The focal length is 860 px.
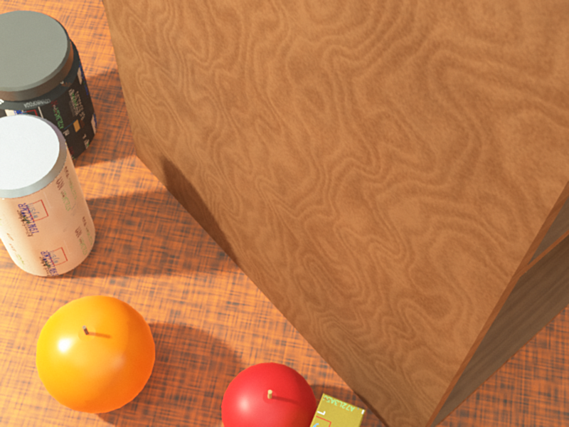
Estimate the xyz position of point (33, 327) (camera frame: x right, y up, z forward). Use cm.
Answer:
(-18.4, -8.3, 62.7)

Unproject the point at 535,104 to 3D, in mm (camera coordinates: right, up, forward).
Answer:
(81, 35, 277)

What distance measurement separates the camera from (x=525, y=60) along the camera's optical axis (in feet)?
0.882

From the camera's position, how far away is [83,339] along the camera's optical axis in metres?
0.547

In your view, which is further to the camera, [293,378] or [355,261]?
[293,378]

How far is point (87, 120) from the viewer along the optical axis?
0.682m

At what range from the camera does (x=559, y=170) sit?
28.7 centimetres

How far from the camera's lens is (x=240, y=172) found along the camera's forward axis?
53.2 centimetres

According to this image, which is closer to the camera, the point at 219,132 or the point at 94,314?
the point at 219,132

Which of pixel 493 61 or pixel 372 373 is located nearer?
pixel 493 61

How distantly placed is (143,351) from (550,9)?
38.8 centimetres

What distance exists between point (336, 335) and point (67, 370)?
174 mm

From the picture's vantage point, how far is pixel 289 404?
54.5 cm

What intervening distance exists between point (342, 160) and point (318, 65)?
5.5 cm

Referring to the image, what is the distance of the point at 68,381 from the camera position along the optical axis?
1.787ft

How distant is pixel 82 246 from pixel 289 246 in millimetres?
181

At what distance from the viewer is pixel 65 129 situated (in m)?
0.660

